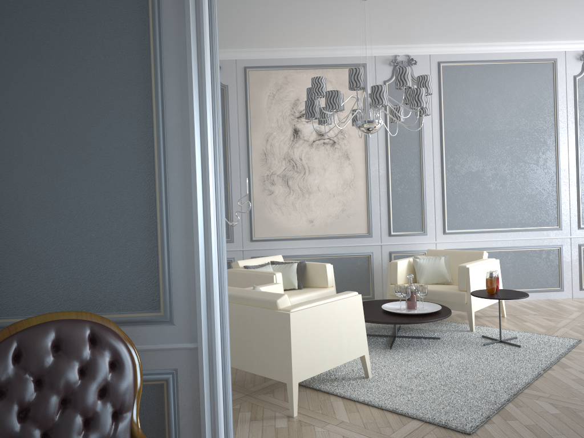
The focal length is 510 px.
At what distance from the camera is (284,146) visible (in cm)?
533

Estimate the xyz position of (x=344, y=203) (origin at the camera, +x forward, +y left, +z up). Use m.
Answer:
(5.36, -0.55, 0.07)

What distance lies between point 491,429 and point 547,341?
1695 mm

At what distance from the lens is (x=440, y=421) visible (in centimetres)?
253

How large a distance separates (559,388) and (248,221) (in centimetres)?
325

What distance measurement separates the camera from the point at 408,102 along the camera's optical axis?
13.7 feet

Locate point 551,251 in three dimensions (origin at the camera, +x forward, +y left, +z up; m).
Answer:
(5.45, -2.79, -0.45)

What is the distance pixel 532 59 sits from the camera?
541 cm

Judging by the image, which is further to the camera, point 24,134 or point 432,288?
point 432,288

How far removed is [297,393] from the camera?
2698 mm

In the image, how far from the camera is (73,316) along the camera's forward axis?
4.96ft

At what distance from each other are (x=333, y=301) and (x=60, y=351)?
180cm

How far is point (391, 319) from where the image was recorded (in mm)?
3760

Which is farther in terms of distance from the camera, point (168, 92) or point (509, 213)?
point (509, 213)

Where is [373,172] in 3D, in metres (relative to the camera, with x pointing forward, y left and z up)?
(5.37, -0.87, 0.40)

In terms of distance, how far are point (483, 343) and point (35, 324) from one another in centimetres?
332

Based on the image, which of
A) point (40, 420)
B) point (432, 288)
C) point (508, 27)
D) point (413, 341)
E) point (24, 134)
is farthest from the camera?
point (508, 27)

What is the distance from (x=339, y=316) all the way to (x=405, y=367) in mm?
724

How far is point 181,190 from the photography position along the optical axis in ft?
5.53

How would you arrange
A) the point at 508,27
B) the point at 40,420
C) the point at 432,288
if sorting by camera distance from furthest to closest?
the point at 508,27 → the point at 432,288 → the point at 40,420

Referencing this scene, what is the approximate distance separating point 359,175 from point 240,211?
4.53 feet

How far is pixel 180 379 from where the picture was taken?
1.69 metres

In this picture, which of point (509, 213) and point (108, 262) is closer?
point (108, 262)
